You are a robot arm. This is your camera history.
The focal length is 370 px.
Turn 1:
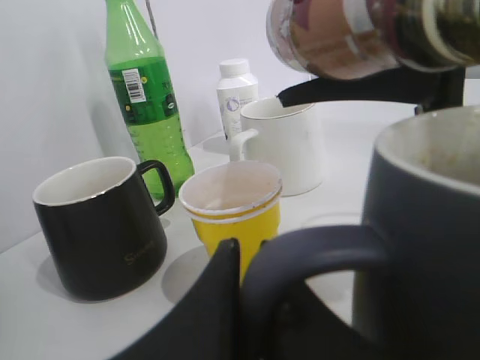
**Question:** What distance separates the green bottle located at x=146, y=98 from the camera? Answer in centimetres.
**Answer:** 38.6

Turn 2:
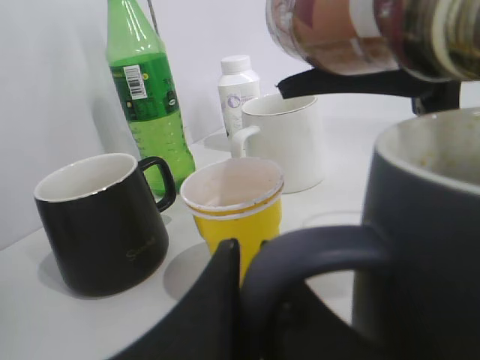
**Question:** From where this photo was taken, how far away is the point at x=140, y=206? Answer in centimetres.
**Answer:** 29.6

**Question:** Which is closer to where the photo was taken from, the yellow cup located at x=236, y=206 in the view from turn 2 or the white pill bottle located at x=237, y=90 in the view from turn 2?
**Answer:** yellow cup

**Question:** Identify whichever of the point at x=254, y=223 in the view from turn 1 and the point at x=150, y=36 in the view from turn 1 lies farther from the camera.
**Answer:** point at x=150, y=36 in the view from turn 1

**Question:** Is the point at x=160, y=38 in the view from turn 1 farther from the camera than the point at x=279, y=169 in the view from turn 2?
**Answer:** yes

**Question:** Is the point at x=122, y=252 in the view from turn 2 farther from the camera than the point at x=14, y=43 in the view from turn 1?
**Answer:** no

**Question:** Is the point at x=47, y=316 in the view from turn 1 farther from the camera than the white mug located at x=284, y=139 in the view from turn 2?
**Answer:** no

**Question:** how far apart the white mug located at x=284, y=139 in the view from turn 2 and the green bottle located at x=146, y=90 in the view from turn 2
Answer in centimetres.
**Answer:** 15.1

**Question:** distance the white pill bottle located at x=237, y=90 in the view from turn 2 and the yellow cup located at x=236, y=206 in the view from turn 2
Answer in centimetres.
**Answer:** 29.6

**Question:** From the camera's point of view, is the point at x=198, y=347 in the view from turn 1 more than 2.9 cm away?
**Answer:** yes

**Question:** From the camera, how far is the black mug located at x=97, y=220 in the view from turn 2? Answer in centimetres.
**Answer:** 27.3

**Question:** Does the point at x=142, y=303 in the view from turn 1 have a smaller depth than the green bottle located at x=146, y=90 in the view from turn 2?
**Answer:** yes

